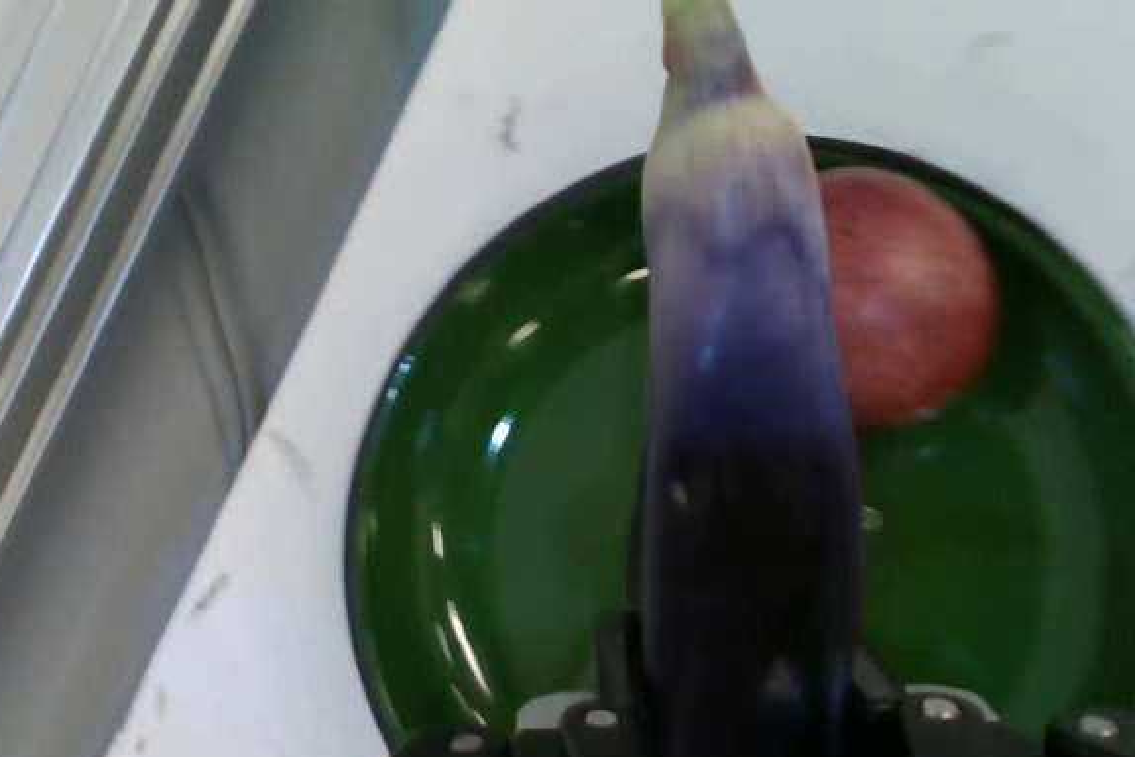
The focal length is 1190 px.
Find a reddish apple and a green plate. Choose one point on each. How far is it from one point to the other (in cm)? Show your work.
Reddish apple: at (909, 295), depth ≈ 29.1 cm
Green plate: at (488, 512), depth ≈ 37.5 cm
Difference across the image ≈ 11.8 cm
Depth difference = 37.5 - 29.1 = 8.4 cm
Distance = √(difference across the image² + depth difference²) = √(11.8² + 8.4²) = 14.5 cm
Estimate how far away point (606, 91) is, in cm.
39.5
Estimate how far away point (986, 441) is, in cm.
33.0
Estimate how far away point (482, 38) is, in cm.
41.2
